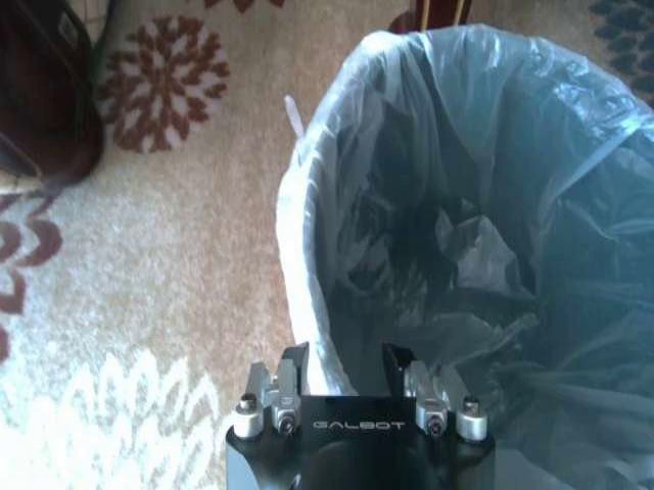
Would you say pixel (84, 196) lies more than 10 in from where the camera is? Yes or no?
yes

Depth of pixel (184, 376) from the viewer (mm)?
408 mm

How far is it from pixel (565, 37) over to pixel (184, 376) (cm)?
67.4 cm

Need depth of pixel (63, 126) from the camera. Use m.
0.430 m

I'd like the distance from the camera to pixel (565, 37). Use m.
0.517 m

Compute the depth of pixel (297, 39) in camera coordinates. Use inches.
21.6 in

